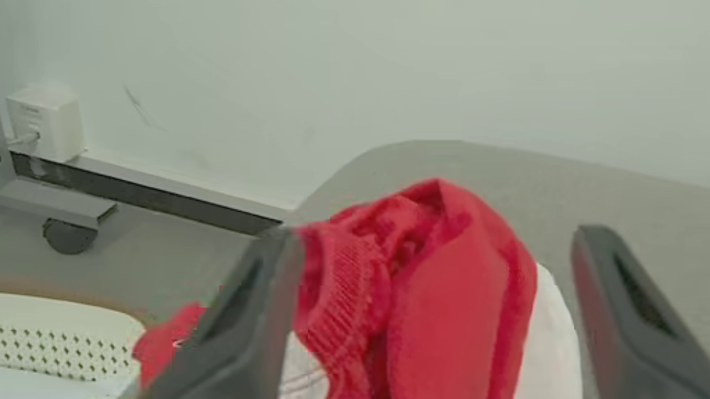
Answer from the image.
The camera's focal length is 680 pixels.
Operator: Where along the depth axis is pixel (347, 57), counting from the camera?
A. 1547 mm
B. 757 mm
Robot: B.
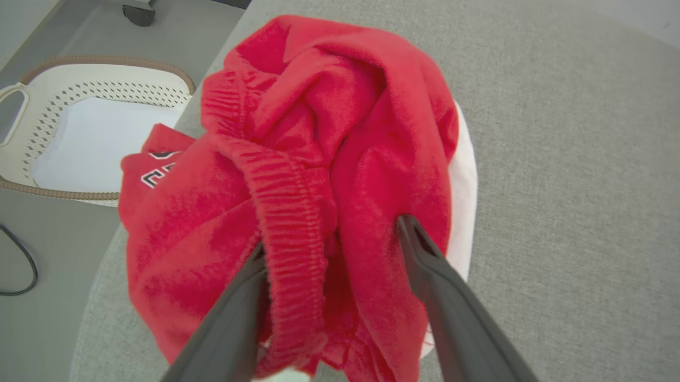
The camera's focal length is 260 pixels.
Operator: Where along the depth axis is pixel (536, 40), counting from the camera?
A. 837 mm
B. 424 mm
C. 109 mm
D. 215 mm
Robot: D.
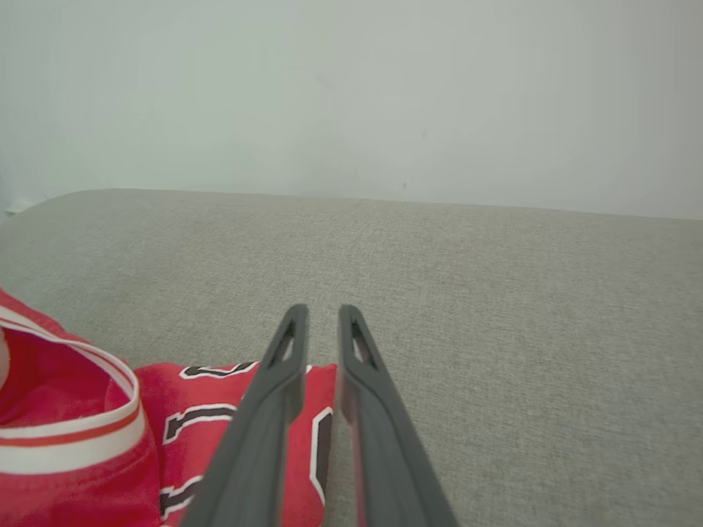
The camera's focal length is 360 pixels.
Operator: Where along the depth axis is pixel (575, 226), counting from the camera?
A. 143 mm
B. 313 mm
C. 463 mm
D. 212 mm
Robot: B.
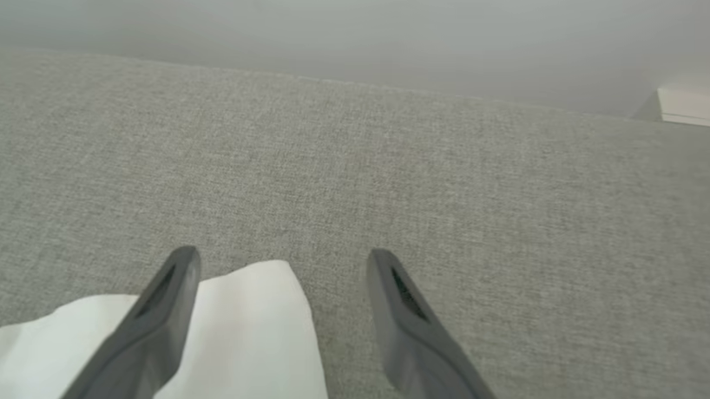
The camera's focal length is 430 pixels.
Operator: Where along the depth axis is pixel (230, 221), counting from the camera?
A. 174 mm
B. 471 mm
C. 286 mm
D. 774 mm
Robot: A.
